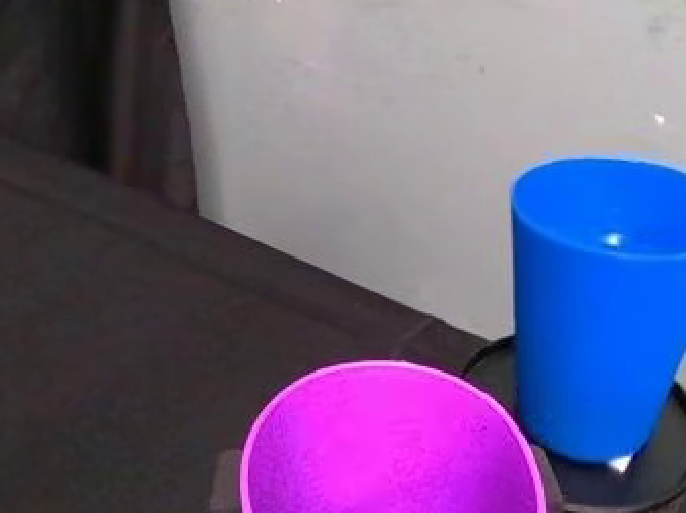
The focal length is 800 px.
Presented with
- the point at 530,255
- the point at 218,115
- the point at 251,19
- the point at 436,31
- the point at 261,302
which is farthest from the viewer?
the point at 218,115

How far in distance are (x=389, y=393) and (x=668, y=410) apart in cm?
15.7

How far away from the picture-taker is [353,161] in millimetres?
852

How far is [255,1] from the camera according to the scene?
0.842 metres

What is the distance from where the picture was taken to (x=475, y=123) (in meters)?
0.730

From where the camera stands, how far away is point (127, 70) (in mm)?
893

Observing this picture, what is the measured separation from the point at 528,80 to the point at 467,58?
6.1 centimetres

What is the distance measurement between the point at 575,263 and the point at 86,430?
279 mm

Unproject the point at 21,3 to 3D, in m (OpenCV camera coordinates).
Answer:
(-0.318, -0.251, 0.772)

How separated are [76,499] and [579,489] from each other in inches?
8.98

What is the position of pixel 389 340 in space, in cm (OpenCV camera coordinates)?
(2.6, 4.8, 46.0)

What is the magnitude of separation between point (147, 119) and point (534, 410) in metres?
0.743

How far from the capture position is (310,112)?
2.827ft

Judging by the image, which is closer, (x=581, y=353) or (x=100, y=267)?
(x=581, y=353)

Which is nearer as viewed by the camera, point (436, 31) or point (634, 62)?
point (634, 62)

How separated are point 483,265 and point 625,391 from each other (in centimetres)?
56.5

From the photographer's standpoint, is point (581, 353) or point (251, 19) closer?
point (581, 353)

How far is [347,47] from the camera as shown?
78.8 cm

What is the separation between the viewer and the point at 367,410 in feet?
0.536

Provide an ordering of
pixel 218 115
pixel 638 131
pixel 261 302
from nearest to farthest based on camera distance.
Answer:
pixel 261 302 → pixel 638 131 → pixel 218 115

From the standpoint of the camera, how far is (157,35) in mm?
876

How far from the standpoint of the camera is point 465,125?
0.738m

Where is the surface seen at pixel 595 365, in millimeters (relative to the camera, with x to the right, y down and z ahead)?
(72, 31, 233)
